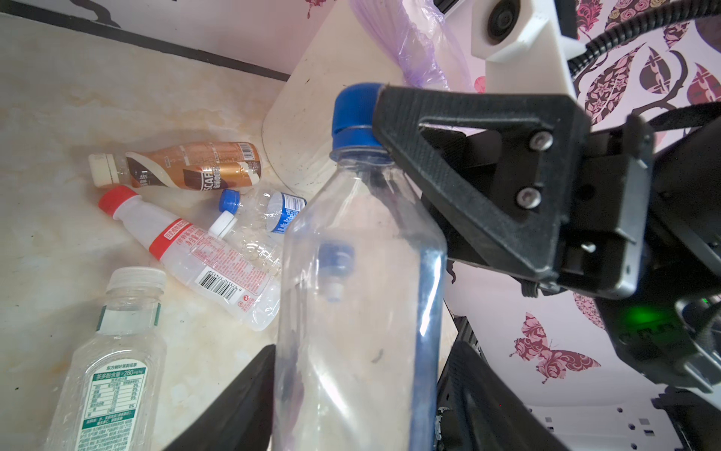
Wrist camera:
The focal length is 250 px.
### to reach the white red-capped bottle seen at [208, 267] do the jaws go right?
No.

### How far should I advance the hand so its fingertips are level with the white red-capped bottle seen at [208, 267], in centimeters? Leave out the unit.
15.4

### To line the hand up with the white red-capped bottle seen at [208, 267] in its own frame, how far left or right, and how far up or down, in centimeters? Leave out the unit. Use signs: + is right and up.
-16.2, -7.7

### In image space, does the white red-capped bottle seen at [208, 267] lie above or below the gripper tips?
Above.

